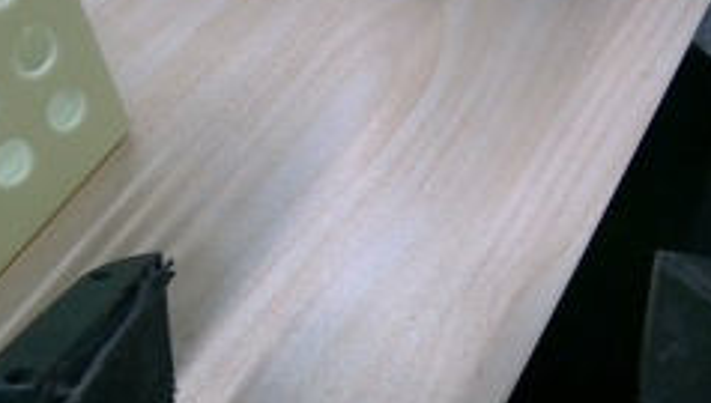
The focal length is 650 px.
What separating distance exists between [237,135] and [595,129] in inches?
3.32

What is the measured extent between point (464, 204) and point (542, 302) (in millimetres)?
27

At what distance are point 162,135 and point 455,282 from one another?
7.6 centimetres

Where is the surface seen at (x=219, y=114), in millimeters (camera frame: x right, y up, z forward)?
(-33, 21, 158)

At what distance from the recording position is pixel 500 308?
13.0 cm

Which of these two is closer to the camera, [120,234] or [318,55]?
[120,234]

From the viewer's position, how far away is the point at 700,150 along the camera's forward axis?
258 mm

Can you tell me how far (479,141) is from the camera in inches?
6.00

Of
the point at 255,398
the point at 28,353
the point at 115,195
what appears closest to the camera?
the point at 28,353

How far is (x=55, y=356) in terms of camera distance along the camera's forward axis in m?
0.07

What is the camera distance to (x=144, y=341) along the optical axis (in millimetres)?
85

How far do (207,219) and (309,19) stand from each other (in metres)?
0.07

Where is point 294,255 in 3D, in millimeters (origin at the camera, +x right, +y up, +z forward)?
(-13, -11, 137)

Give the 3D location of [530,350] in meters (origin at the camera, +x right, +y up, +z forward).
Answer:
(0.034, -0.029, 0.125)

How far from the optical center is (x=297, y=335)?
0.13m

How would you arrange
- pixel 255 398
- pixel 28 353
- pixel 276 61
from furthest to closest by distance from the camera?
pixel 276 61
pixel 255 398
pixel 28 353

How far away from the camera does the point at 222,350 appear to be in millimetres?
126

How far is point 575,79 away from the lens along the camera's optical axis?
16.2 centimetres

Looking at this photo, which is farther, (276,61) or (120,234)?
(276,61)

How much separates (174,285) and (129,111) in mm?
49

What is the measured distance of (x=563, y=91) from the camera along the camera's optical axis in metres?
0.16

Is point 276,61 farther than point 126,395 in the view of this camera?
Yes

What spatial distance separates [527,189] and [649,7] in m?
0.07
